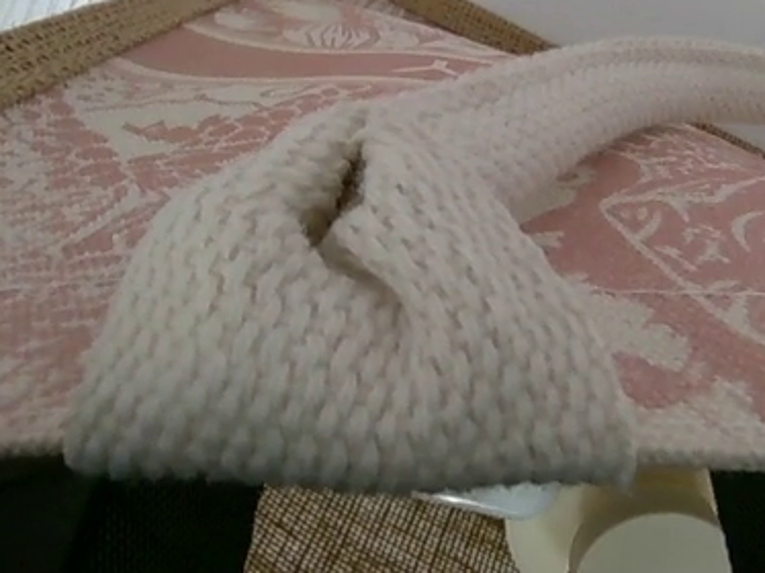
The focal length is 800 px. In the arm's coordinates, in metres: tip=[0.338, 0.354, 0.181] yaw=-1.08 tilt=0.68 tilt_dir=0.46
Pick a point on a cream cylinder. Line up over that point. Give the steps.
Cream cylinder: pixel (631, 561)
Where the gripper would land: (477, 167)
Error right in the picture ≈ 0.034 m
Error up in the picture ≈ -0.067 m
Picture right, in the arm's axes = (cos(yaw), sin(yaw)) = (cos(-1.08), sin(-1.08)) = (0.471, -0.882)
Picture up, in the arm's axes = (-sin(yaw), cos(yaw)) = (0.882, 0.471)
Move = error right * picture right + error up * picture up = 0.034 * (0.471, -0.882) + (-0.067) * (0.882, 0.471) = (-0.043, -0.062) m
New position = tip + move = (0.338, 0.354) + (-0.043, -0.062) = (0.295, 0.292) m
Distance to move = sqrt((-0.043)^2 + (-0.062)^2) = 0.075 m
Lined up to begin with (within 0.02 m)? 0.075 >= 0.02, so no
